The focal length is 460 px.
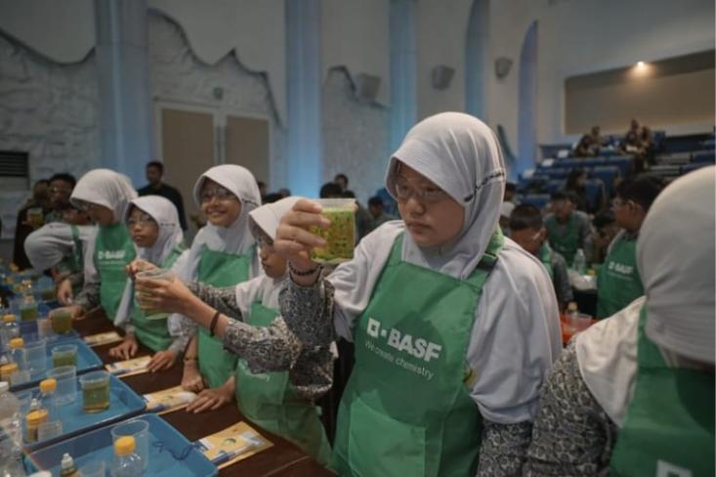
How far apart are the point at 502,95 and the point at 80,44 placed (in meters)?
12.0

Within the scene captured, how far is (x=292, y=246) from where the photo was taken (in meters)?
1.16

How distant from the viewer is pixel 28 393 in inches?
63.2

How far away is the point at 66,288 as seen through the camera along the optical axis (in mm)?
3086

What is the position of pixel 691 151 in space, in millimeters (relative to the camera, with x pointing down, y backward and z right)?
(-2454, -12883, 9350)

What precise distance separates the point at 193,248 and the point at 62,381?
0.89 meters

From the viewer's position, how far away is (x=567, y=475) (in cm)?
95

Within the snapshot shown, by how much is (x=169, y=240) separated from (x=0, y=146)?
16.0 ft

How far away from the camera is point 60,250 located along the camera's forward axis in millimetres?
3449

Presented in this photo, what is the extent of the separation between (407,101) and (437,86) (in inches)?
58.7

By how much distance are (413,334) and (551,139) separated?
1753 centimetres

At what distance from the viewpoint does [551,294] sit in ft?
3.88

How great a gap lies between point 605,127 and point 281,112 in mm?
12662

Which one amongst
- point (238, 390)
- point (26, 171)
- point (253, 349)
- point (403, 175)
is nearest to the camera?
point (403, 175)

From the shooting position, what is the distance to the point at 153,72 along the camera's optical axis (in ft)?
24.0

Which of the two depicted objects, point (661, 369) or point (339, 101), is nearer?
point (661, 369)

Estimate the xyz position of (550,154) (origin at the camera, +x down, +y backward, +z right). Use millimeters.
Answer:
(-3045, -16734, 7017)

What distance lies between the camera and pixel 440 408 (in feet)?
3.74

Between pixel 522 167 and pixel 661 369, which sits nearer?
pixel 661 369

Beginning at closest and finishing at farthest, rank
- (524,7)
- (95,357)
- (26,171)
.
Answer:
1. (95,357)
2. (26,171)
3. (524,7)

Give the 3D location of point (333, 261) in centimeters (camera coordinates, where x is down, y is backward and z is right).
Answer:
(6, -117, -6)

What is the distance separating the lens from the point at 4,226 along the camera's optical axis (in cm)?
596

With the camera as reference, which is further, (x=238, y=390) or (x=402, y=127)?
(x=402, y=127)
